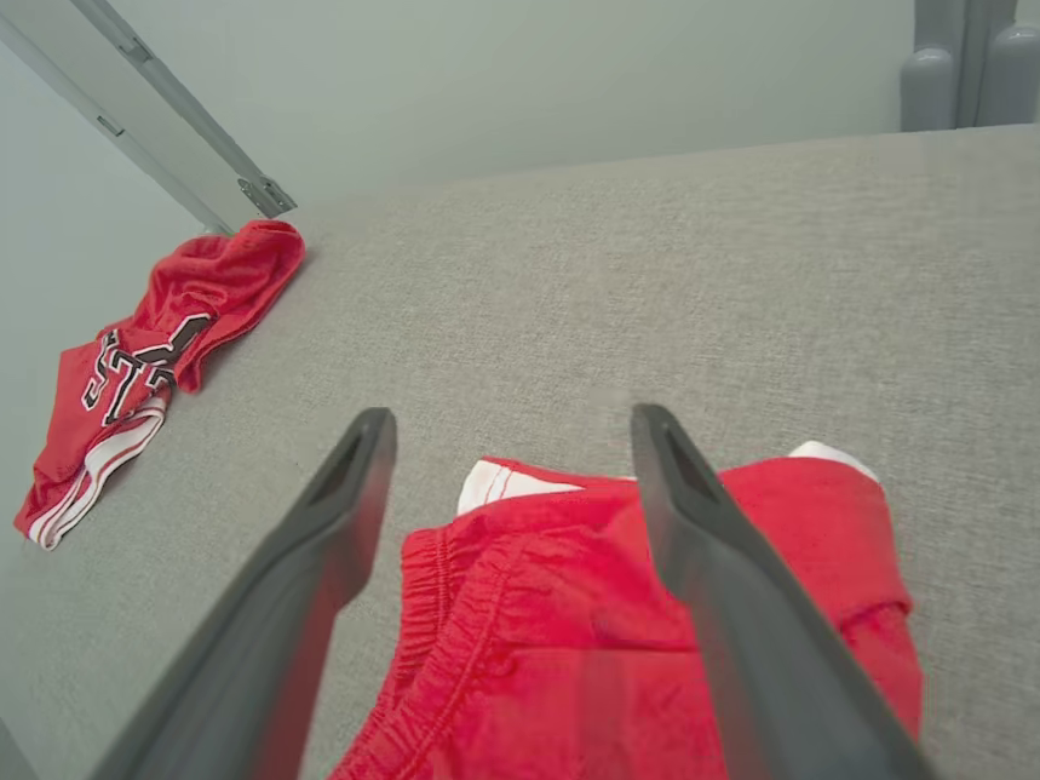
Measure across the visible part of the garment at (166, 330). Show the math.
Real span ≈ 25.1 cm
Edges: (34, 477), (265, 221)
Span in pixels = √((265 - 34)² + (477 - 221)²) = 345 px
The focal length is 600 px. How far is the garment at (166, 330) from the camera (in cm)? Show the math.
Depth = focal length × real span / span in pixels = 600 × 25.1 / 345 = 43.7 cm
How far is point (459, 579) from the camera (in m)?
0.199
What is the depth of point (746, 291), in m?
0.250
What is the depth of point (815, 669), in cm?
6.1
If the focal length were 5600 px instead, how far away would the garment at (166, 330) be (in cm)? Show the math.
Depth = focal length × real span / span in pixels = 5600 × 25.1 / 345 = 407.4 cm
